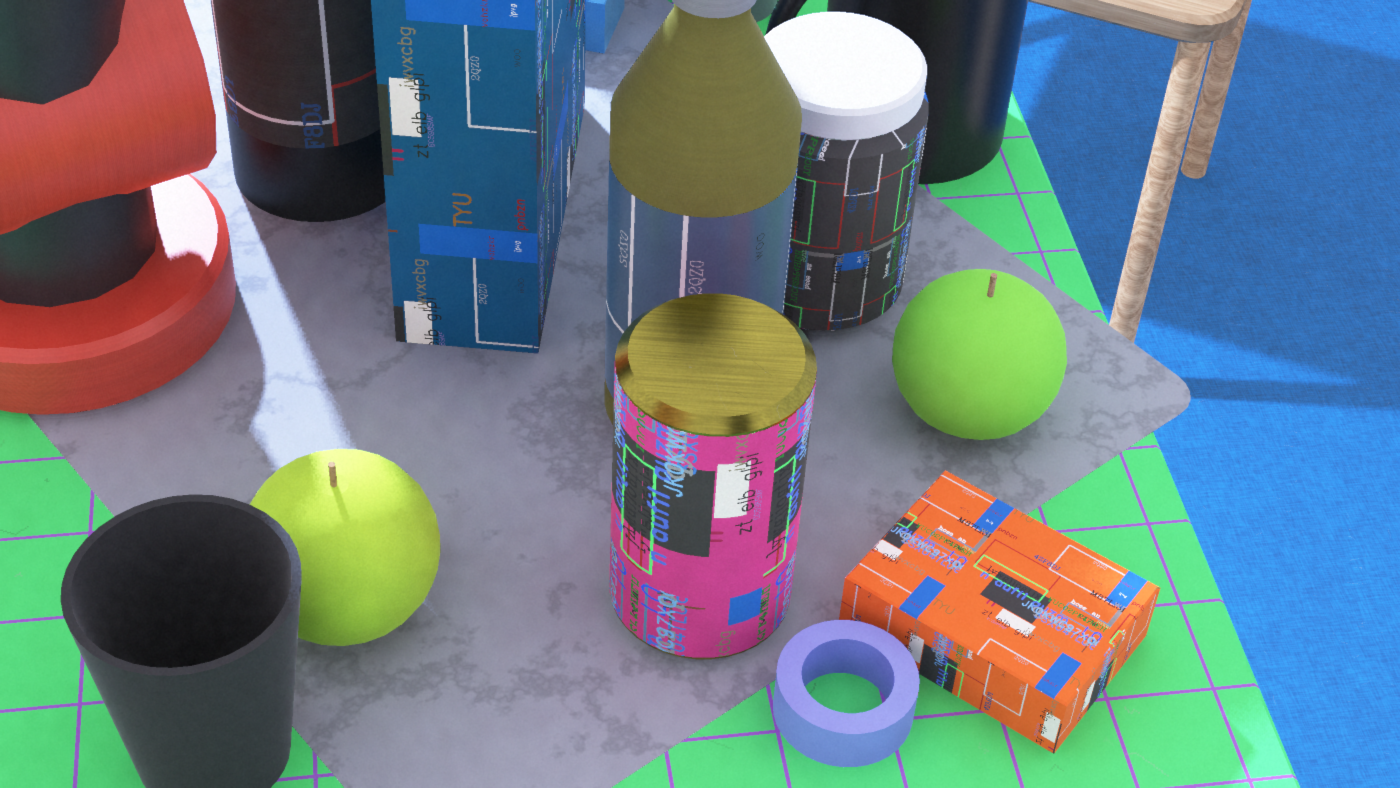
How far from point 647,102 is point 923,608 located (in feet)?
0.65

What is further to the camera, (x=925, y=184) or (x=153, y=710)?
(x=925, y=184)

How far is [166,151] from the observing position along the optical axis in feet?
2.63

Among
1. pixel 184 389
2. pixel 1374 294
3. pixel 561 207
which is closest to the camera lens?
pixel 184 389

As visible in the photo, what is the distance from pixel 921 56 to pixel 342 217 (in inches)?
10.28

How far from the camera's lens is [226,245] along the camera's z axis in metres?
0.87

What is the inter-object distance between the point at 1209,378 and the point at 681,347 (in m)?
1.61

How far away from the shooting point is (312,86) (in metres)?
0.88

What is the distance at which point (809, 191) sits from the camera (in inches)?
32.95

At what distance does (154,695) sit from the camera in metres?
0.66

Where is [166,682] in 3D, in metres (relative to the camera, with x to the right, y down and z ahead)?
(-0.159, 0.086, 0.649)

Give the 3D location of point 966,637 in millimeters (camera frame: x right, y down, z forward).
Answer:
(92, 84, 747)

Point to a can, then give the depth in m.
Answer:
(708, 472), 0.698 m

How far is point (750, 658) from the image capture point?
2.533 feet

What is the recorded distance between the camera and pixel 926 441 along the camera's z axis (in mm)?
852

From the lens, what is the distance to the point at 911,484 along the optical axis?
2.742ft

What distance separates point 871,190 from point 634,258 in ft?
0.37

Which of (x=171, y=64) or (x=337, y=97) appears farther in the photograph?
(x=337, y=97)
